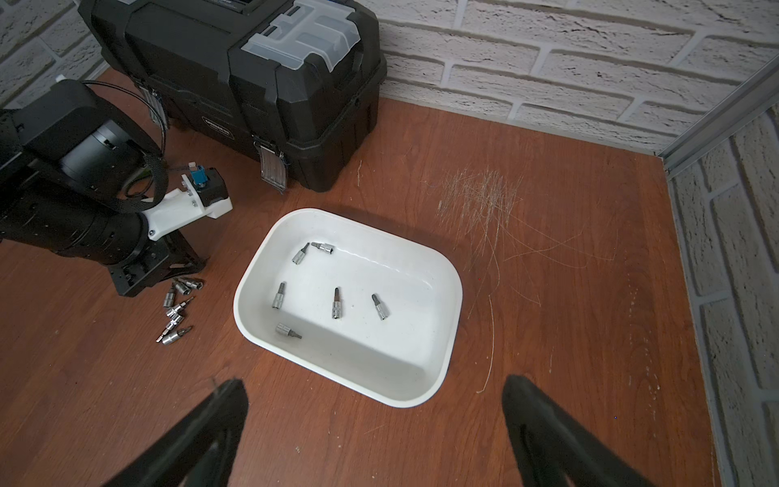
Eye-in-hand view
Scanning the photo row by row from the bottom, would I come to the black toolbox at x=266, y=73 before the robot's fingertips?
no
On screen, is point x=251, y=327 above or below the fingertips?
above
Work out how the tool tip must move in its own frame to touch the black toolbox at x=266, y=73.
5.0 in to the left; 4.2 in up; 11.4 in forward
